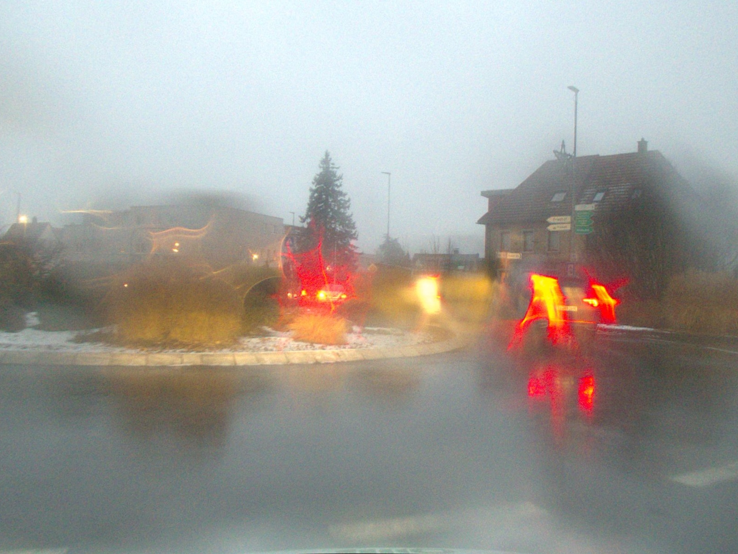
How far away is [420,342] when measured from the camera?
14522 millimetres

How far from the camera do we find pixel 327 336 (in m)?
13.2

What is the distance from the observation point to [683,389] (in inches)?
998

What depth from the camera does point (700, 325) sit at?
25272 millimetres

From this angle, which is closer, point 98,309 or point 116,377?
point 116,377

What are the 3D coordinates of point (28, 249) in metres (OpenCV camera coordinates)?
(-7.46, -0.57, 16.18)

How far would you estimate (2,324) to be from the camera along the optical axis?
13473 mm

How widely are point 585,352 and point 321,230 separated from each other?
60057 mm

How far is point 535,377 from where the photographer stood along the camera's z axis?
17.8 metres

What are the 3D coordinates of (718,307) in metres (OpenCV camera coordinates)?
(11.61, 0.95, 24.92)

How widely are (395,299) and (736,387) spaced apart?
1355 centimetres

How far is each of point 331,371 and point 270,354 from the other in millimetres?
1189

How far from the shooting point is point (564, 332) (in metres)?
17.5

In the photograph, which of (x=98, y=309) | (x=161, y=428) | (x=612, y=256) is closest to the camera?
(x=161, y=428)

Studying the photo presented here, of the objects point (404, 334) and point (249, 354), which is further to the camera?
point (404, 334)

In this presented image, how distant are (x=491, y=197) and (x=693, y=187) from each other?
33.8 metres

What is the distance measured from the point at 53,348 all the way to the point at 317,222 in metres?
66.3

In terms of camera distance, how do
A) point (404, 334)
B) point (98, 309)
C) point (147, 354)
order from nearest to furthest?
point (147, 354), point (98, 309), point (404, 334)

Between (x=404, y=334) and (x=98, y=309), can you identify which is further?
(x=404, y=334)

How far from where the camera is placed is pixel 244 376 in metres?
11.7

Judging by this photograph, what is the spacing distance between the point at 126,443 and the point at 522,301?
9897 mm

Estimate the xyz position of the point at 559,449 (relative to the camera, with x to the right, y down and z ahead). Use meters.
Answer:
(7.14, 6.19, 28.15)

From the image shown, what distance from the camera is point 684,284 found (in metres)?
25.6
